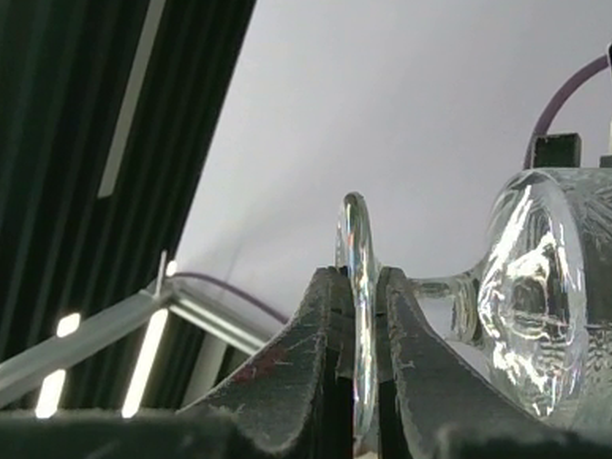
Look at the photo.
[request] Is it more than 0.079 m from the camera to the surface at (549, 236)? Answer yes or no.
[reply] yes
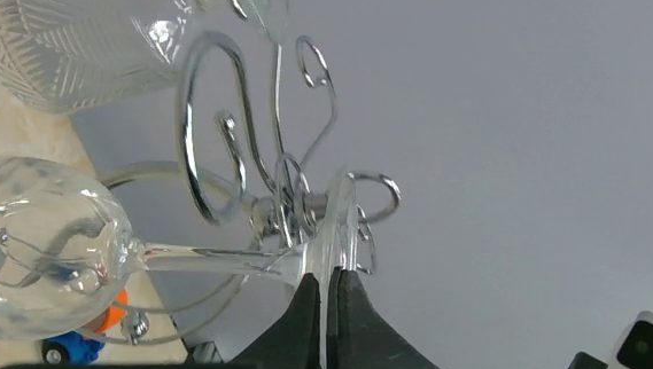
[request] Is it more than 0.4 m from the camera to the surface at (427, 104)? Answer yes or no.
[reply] yes
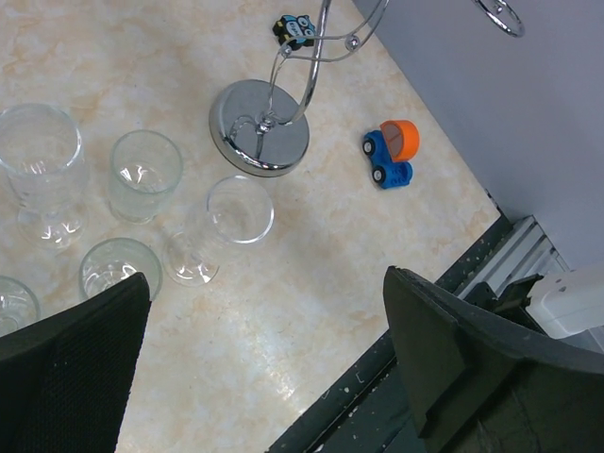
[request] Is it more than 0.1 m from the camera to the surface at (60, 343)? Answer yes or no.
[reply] no
